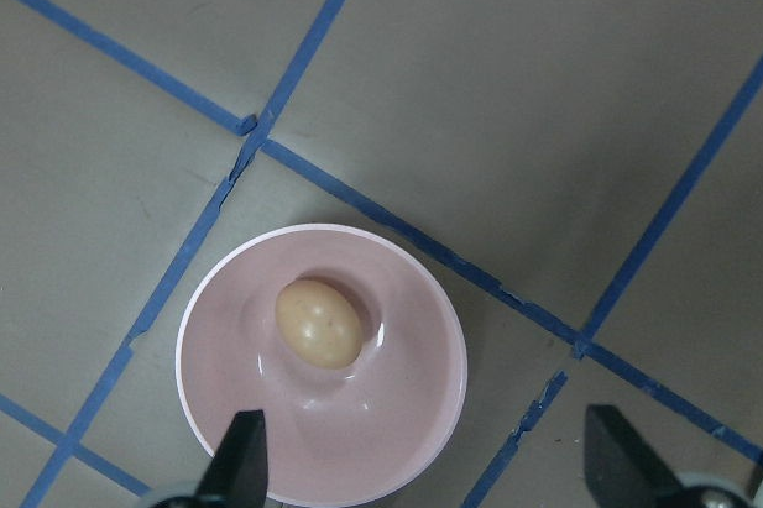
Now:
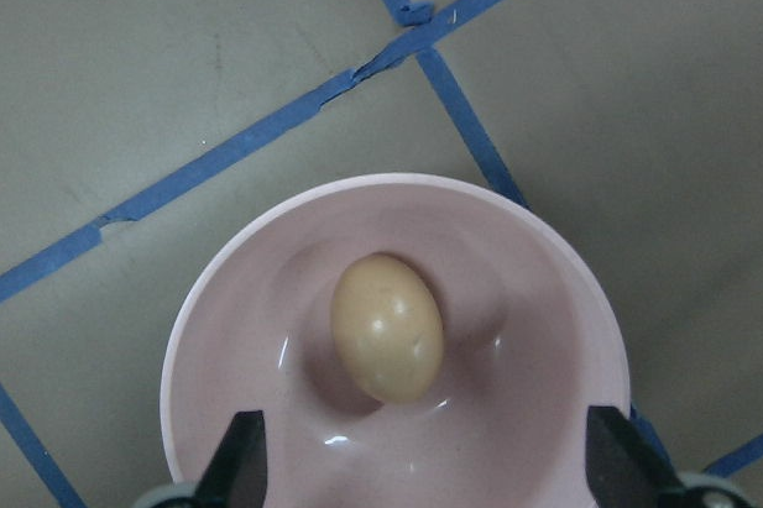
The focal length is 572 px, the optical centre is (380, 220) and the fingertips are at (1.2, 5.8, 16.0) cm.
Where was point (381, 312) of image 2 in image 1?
[307, 317]
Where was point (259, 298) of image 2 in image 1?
[234, 342]
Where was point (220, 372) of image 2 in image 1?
[227, 395]
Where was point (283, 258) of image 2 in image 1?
[237, 311]
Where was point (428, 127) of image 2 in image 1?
[290, 188]
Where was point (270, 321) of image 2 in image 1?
[249, 352]
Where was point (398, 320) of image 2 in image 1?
[319, 317]
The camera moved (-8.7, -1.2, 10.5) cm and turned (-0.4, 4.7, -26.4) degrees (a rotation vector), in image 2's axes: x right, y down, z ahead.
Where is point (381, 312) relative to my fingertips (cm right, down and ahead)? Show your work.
Match in image 1: (307, 317)
Lens distortion: small
Without the rotation = (307, 317) rotated by (0.4, -4.7, 26.4) degrees = (225, 261)
Disparity in x = 225 − 381 = -156 px
Pixels from centre = 225 − 380 = -155 px
Depth = (focal length × move right − pixels from centre × move ahead) / disparity = (572 × (-8.7) − (-155) × 10.5) / (-156) = (-4976.4 − (-1627.5)) / (-156) = -3348.9 / (-156) = 21.5 cm
Right of the camera = (x − centre x) × depth / focal length = (381 − 380) × 21.5 / 572 = 0.0 cm
Down from the camera = (y − centre y) × depth / focal length = (312 − 220) × 21.5 / 572 = 3.5 cm
Offset = (right, down, depth) − fingertips = (0.0, 3.5, 21.5) − (1.2, 5.8, 16.0) = (-1.2, -2.3, 5.5) cm
If I closed now, would that point be between the fingertips? no
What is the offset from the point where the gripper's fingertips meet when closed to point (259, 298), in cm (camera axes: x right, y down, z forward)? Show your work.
Match in image 1: (234, 342)
Lens distortion: small
Without the rotation = (234, 342) rotated by (0.4, -4.7, 26.4) degrees = (145, 251)
Disparity in x = 145 − 259 = -114 px
Pixels from centre = 145 − 380 = -235 px
Depth = (focal length × move right − pixels from centre × move ahead) / disparity = (572 × (-8.7) − (-235) × 10.5) / (-114) = (-4976.4 − (-2467.5)) / (-114) = -2508.9 / (-114) = 22.0 cm
Right of the camera = (x − centre x) × depth / focal length = (259 − 380) × 22.0 / 572 = -4.7 cm
Down from the camera = (y − centre y) × depth / focal length = (298 − 220) × 22.0 / 572 = 3.0 cm
Offset = (right, down, depth) − fingertips = (-4.7, 3.0, 22.0) − (1.2, 5.8, 16.0) = (-5.9, -2.8, 6.0) cm
If I closed now, would that point be between the fingertips? no
